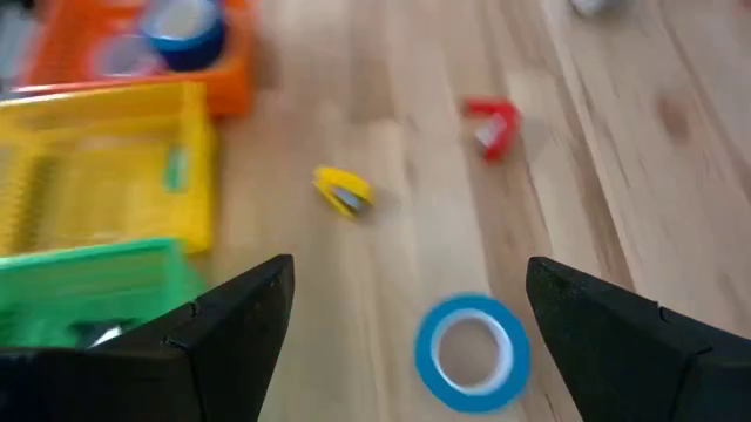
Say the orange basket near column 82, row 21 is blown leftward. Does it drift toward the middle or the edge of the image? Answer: The edge.
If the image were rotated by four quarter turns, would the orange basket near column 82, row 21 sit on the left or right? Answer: Left.
